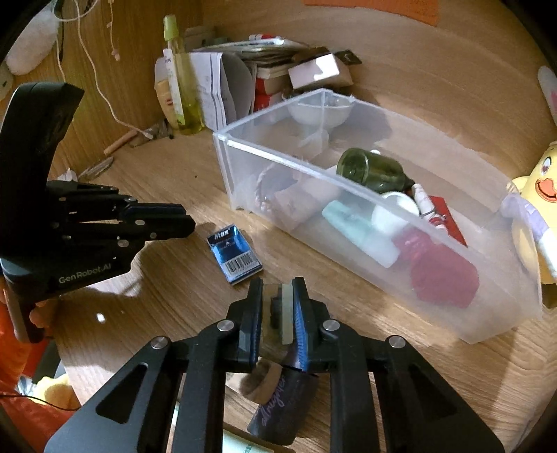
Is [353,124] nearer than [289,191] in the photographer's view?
No

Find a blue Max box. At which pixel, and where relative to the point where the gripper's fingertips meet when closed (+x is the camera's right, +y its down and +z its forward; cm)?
(234, 253), offset (-3.1, -1.9, 3.0)

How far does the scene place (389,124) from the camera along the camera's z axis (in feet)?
0.614

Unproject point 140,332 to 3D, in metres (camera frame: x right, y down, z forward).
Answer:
(-0.100, 0.075, 0.124)

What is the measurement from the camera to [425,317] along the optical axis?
0.398ft

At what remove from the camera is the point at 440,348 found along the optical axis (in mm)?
104

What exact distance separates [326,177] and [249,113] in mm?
244

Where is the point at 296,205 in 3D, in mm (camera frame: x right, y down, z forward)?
(14, -17, 141)

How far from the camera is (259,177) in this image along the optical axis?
14.4 centimetres

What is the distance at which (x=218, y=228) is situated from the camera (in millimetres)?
186

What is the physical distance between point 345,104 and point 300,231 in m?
0.163

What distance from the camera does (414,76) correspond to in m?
0.194

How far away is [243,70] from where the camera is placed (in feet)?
0.750

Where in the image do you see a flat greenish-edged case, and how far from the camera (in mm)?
(281,314), 107 mm

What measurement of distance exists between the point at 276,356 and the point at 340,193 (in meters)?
0.103

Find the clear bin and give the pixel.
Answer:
[348,216]

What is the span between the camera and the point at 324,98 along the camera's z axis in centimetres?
21.4

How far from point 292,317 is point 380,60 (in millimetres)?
343

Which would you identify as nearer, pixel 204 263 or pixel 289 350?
pixel 289 350

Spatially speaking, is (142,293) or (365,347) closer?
(365,347)
